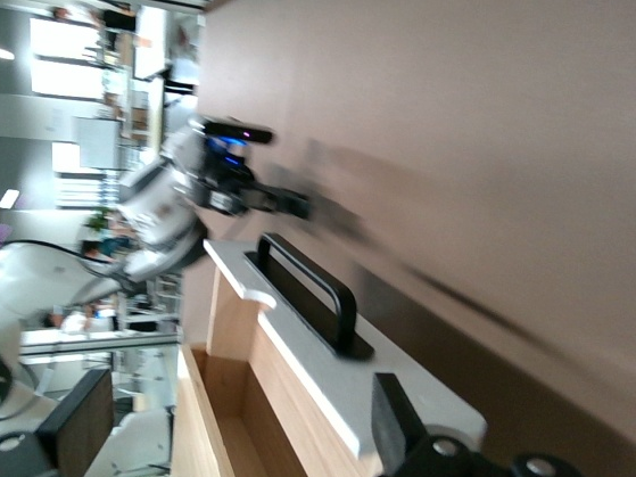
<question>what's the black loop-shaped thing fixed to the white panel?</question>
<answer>a handle</answer>
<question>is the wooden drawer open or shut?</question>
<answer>The drawer is open.</answer>
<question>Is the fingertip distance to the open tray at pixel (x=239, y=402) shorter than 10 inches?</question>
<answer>no</answer>
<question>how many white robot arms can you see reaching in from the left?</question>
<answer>There is one white robot arm.</answer>
